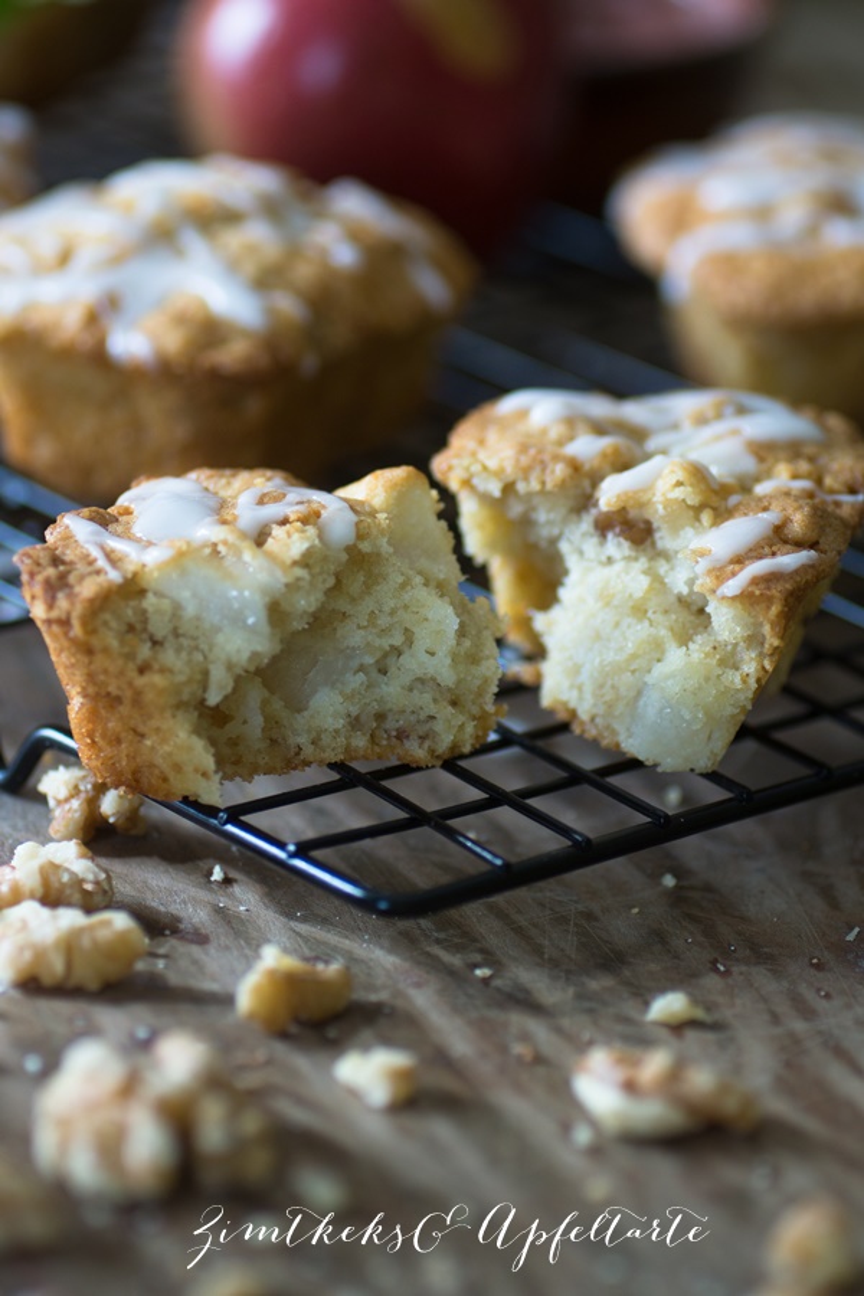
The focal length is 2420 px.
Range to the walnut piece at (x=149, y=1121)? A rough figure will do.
28 cm
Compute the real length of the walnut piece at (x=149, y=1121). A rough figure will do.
3 cm
